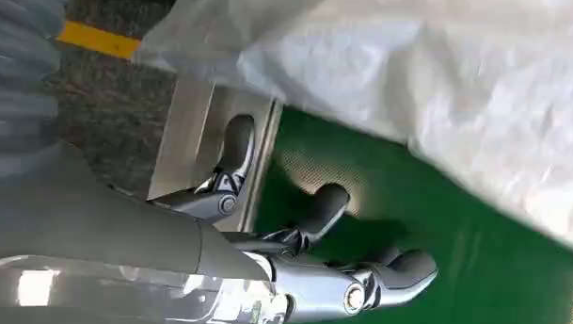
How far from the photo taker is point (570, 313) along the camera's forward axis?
0.177m

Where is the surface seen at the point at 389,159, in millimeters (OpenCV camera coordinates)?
(47, -1, 181)

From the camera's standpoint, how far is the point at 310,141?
18.3 centimetres

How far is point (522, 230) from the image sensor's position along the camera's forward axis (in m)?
0.176

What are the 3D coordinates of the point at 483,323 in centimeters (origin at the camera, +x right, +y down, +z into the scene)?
(9.1, 7.5, 18.2)

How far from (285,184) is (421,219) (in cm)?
6.4

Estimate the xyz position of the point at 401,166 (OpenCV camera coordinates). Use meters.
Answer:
(0.052, 0.002, 0.180)

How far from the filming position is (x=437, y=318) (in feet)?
0.603

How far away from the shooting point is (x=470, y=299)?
0.181m

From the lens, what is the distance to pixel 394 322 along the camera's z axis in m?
0.186

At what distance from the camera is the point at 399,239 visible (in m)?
0.183

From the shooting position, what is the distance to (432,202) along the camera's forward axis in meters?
0.180

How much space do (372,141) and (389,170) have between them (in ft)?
0.049

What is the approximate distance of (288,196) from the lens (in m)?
0.186
